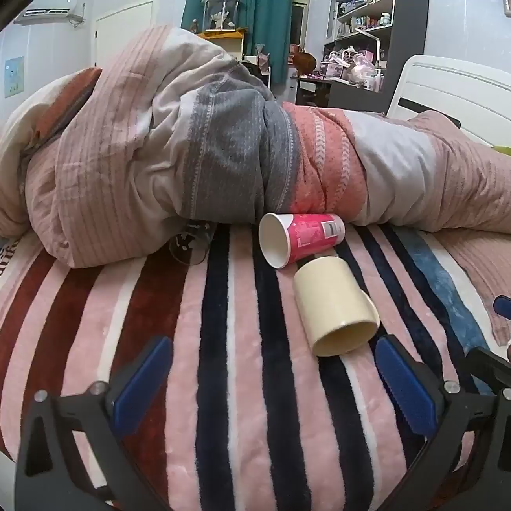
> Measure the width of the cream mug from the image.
approximately 81 millimeters
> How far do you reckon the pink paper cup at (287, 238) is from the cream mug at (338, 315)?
approximately 128 millimeters
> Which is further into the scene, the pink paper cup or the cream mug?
the pink paper cup
